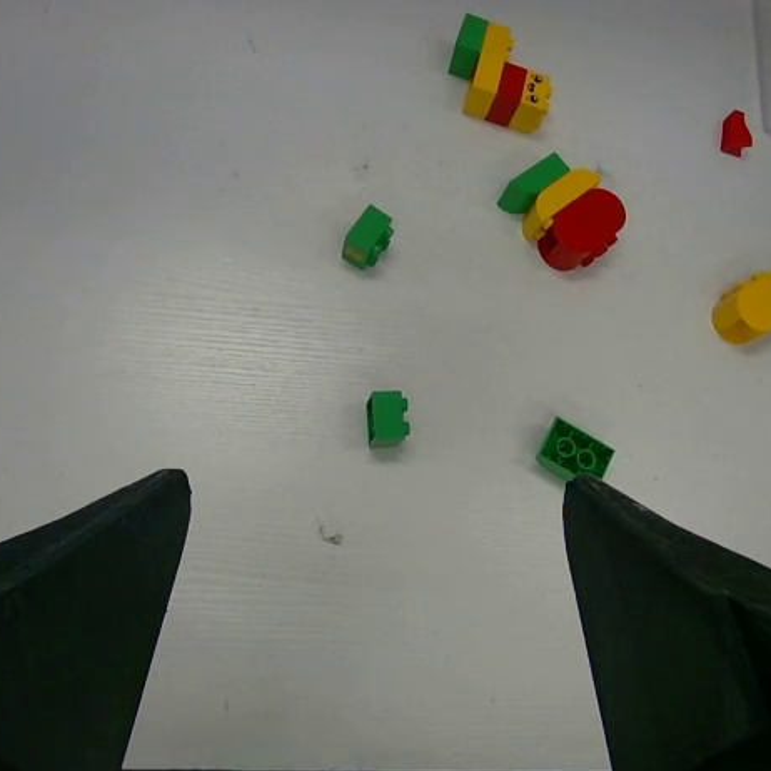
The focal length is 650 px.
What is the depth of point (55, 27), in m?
0.472
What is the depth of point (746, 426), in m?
0.486
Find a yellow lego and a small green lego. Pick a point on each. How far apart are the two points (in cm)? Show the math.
Yellow lego: at (756, 307), depth ≈ 47.6 cm
Small green lego: at (571, 451), depth ≈ 43.6 cm
Offset across the image ≈ 18.1 cm
Depth offset = 47.6 − 43.6 = 4.0 cm
Distance = √(offset across the image² + depth offset²) = √(18.1² + 4.0²) = 18.5 cm
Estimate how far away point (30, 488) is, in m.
0.396
